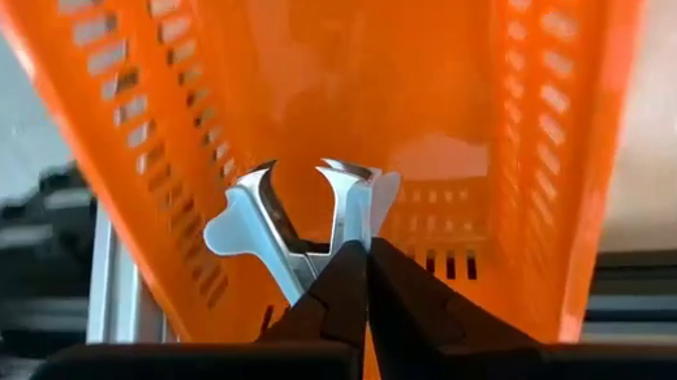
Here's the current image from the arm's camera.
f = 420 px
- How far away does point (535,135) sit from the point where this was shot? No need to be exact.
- 11 cm.
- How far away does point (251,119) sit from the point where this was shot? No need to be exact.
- 16 cm.
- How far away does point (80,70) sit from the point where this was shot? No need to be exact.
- 10 cm.
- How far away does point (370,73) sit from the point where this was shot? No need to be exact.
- 14 cm.
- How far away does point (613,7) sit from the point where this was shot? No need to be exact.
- 6 cm.
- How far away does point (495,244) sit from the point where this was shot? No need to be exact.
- 15 cm.
